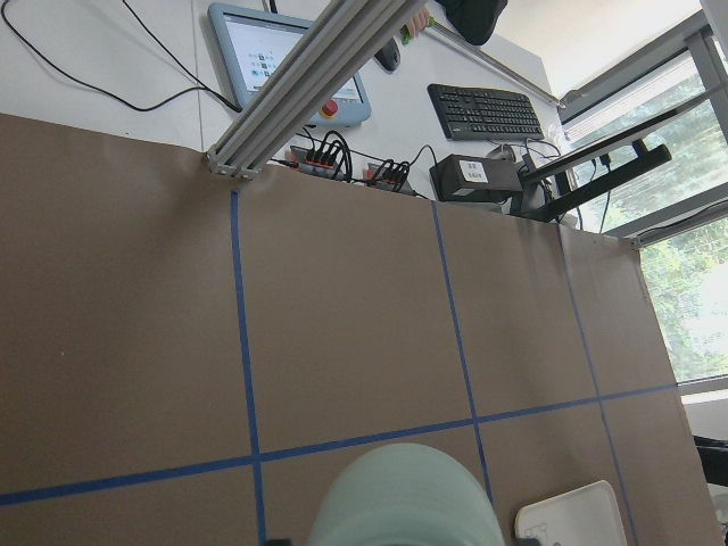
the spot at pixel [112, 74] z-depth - 78 centimeters
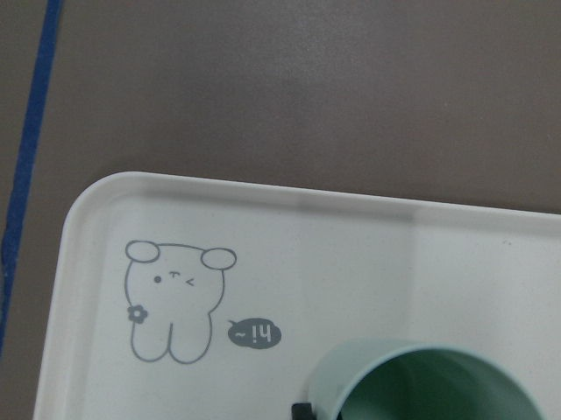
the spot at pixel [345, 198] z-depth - 23 centimeters
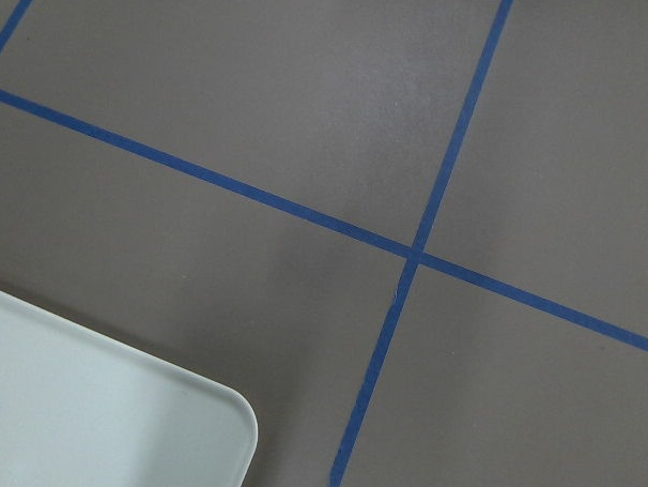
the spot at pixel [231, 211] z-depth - 41 centimeters
